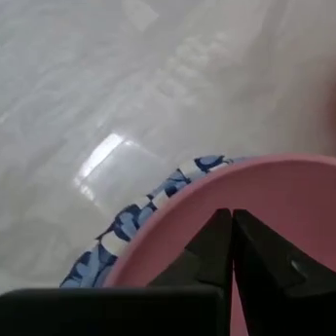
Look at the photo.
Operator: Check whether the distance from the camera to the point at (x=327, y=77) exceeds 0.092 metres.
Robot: Yes
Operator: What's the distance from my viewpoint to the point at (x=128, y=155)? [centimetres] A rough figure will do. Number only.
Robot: 20
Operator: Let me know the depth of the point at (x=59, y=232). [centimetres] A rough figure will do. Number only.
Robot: 19
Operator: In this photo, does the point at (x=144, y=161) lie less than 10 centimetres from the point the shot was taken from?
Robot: No
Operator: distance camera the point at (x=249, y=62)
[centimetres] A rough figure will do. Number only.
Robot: 22
